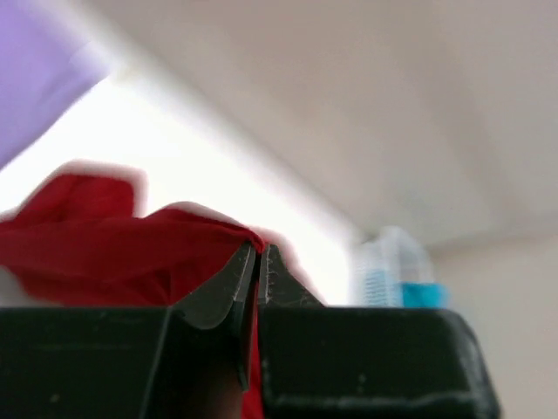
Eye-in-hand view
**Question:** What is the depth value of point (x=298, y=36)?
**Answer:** 48.9 cm

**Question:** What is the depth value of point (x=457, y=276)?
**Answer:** 94.1 cm

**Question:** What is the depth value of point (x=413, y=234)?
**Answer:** 91.9 cm

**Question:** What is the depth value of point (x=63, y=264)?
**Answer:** 32.9 cm

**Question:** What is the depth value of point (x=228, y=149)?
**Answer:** 60.4 cm

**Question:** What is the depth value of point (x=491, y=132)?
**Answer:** 60.9 cm

